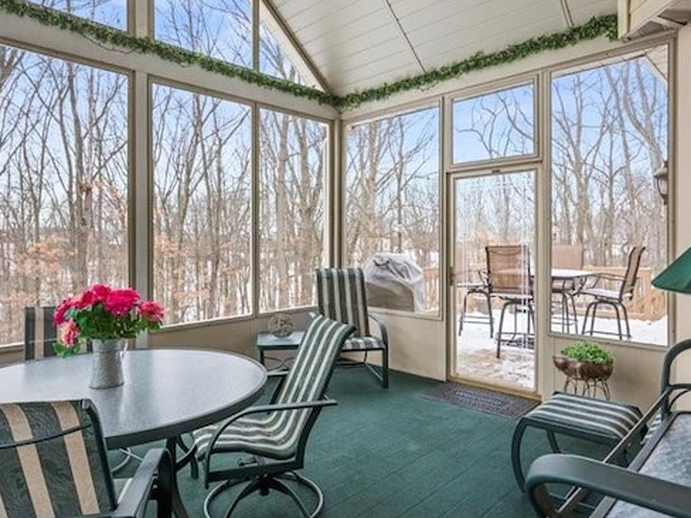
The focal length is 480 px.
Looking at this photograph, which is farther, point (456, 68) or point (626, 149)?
point (456, 68)

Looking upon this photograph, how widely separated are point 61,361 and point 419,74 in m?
3.98

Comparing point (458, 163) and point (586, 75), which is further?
point (458, 163)

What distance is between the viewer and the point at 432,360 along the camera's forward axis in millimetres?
4816

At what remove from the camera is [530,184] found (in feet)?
13.8

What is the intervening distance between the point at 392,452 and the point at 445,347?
1.79m

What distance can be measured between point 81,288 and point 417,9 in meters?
3.68

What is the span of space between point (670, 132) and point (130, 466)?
164 inches

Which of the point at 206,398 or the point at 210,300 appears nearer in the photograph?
the point at 206,398

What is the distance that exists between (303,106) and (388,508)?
13.3ft

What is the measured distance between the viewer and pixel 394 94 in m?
5.03

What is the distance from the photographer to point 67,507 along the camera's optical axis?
4.42 feet

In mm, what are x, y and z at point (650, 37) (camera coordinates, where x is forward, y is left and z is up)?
(3445, -2109, 1538)

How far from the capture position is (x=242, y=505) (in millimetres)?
2460

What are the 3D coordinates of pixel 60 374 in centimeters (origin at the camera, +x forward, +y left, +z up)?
(225, 136, -55)

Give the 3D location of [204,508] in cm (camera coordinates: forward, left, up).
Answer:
(239, 70, -124)

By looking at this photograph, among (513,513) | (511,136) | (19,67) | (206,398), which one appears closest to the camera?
(206,398)

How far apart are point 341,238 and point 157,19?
9.29 feet

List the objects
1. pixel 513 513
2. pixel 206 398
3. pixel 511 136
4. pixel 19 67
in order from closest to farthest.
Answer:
1. pixel 206 398
2. pixel 513 513
3. pixel 19 67
4. pixel 511 136

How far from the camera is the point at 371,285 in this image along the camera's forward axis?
5293mm

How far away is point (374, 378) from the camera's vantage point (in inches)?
188

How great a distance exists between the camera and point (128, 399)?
1.90m

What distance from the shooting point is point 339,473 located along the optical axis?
2807mm
